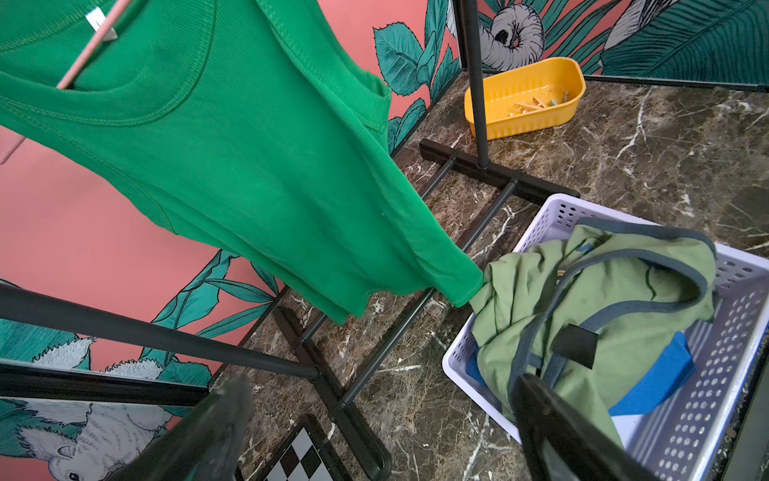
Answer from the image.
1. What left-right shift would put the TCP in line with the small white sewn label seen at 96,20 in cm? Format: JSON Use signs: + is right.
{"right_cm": -19.9}
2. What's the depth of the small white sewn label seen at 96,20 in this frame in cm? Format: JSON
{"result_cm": 19.0}
